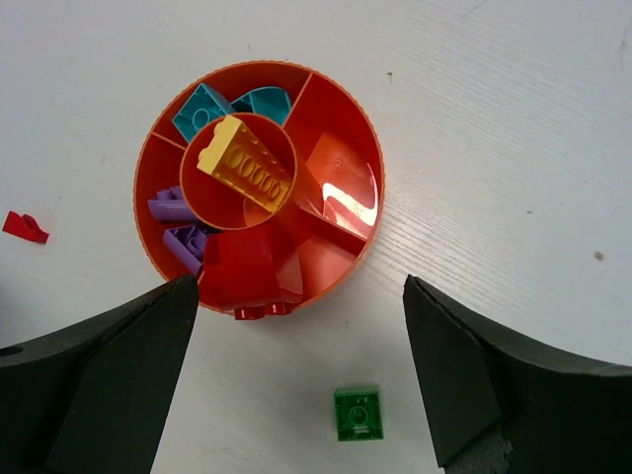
distance camera to pixel column 298, row 87 = 238 millimeters
camera-to-yellow lego at pixel column 245, row 163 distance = 217 millimeters
straight-line distance the green lego at pixel column 357, row 413 to the red brick at pixel column 247, row 272 = 150 millimeters
the red brick at pixel column 247, row 272-the green lego at pixel column 357, row 413 closer to camera = the red brick
depth to pixel column 42, row 67 = 367 millimeters
closer: pixel column 566, row 357 or pixel column 499, row 256 = pixel column 566, row 357
